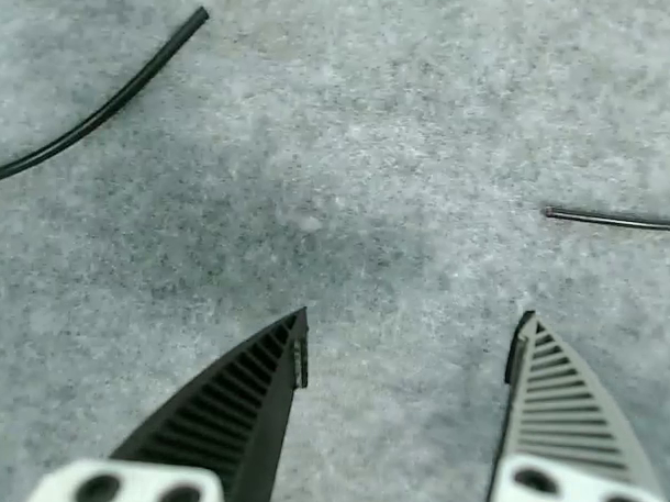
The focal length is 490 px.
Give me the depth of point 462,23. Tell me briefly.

Relative to the camera, point 462,23 sits at a depth of 6.9 in.

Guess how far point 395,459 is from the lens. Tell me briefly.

Point 395,459 appears at a camera distance of 6.2 in.

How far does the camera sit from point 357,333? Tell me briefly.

In this image, the depth of point 357,333 is roughly 6.4 in.

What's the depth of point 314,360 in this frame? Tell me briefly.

From the lens, point 314,360 is about 6.4 in away.

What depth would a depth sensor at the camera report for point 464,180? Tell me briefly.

The estimated depth of point 464,180 from the camera is 6.6 in.

